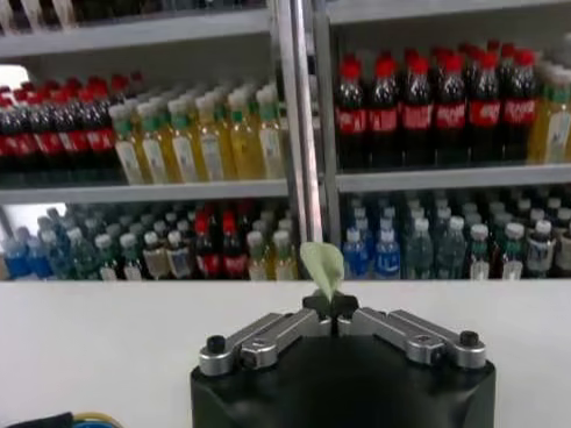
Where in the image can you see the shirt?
(322, 265)

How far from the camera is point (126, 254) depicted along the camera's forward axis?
43.20 inches

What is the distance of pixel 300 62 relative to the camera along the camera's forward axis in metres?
0.706

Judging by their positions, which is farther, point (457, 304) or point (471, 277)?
point (471, 277)

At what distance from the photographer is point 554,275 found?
0.874 metres

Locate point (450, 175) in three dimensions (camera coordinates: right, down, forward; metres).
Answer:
(0.364, -0.086, 0.818)

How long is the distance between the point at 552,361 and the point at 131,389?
308mm

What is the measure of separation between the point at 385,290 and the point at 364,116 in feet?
1.858

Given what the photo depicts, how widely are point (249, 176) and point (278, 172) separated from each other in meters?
0.077

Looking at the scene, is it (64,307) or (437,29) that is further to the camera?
(437,29)

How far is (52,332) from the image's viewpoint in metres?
0.371

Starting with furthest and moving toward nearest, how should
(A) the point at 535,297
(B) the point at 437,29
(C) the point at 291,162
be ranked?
(B) the point at 437,29
(C) the point at 291,162
(A) the point at 535,297

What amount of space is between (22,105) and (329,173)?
0.791m

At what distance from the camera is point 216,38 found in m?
1.146

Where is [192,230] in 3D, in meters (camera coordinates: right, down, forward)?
(-0.254, 0.047, 1.095)

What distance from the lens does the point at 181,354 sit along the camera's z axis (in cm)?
32.0

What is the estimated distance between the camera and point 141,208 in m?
1.274

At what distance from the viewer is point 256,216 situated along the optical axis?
43.95 inches
